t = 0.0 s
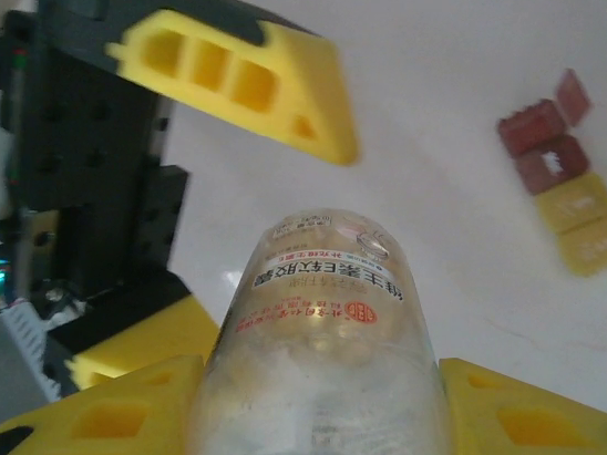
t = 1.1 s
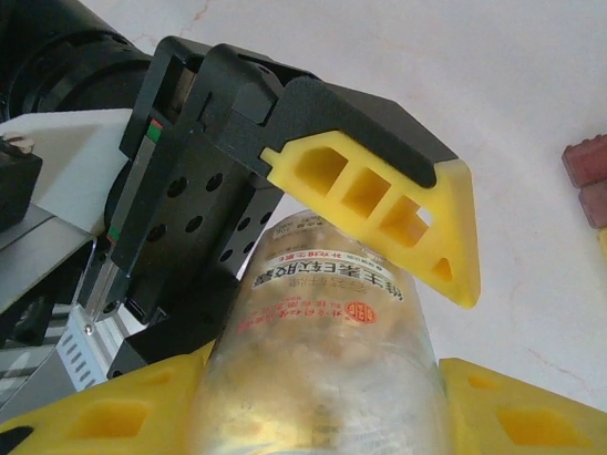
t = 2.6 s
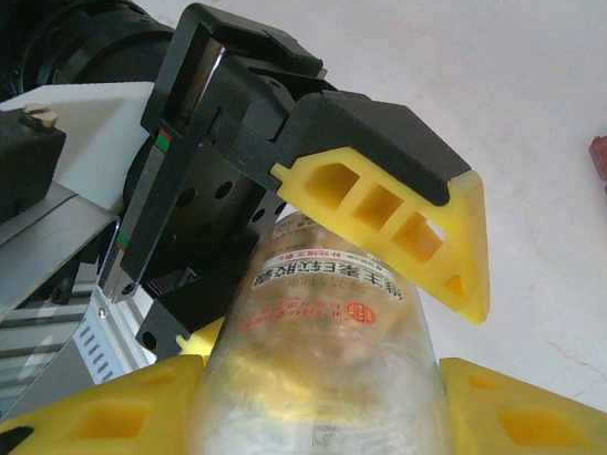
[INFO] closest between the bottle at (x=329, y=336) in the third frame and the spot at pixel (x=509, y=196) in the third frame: The bottle at (x=329, y=336) in the third frame
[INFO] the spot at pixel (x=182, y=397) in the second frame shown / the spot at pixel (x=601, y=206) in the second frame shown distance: 11.2 inches
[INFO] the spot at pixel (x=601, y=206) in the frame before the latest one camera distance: 10.4 inches
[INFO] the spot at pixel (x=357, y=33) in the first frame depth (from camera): 14.3 inches
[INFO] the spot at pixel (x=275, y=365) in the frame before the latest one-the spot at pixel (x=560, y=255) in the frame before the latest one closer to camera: The spot at pixel (x=275, y=365) in the frame before the latest one
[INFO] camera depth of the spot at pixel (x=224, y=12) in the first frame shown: 3.9 inches
